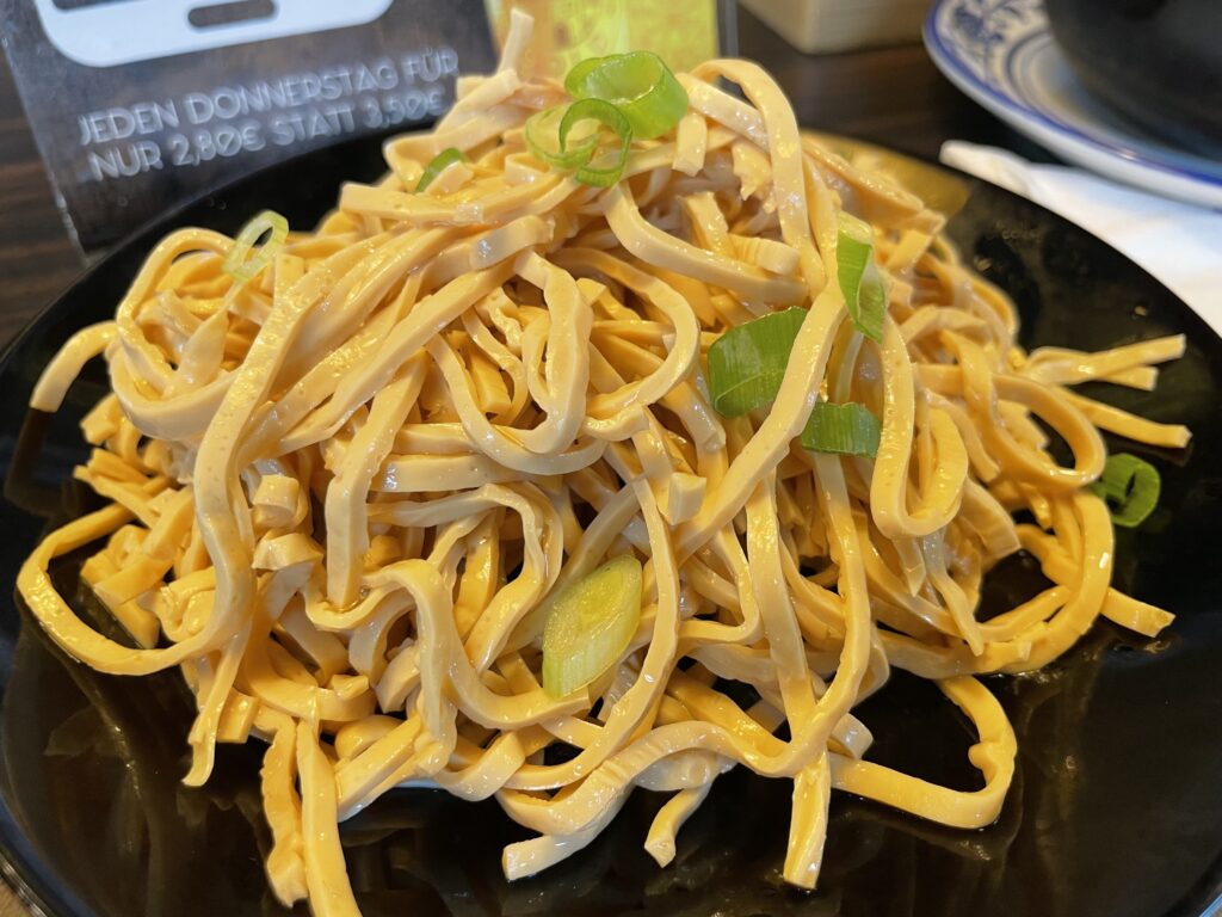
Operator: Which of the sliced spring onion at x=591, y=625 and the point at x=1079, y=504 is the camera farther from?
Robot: The point at x=1079, y=504.
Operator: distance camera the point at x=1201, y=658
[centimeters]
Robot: About 20.6 cm.
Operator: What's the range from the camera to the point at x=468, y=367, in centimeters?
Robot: About 20.8 cm.
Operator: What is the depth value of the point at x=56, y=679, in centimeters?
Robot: About 20.6 cm.
